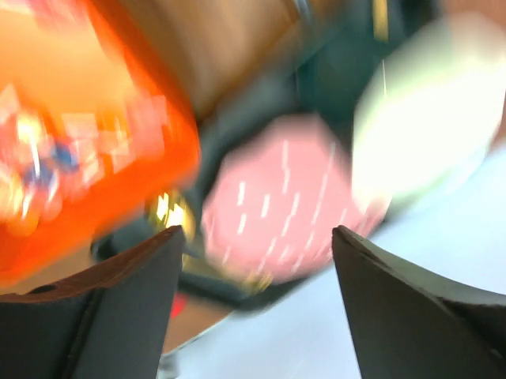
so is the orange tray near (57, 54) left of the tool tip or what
yes
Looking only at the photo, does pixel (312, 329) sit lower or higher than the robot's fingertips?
In the photo, pixel (312, 329) appears lower than the robot's fingertips.
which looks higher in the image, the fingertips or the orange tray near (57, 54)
The orange tray near (57, 54) is higher in the image.
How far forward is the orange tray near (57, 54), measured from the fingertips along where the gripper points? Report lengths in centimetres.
10.0 centimetres more.
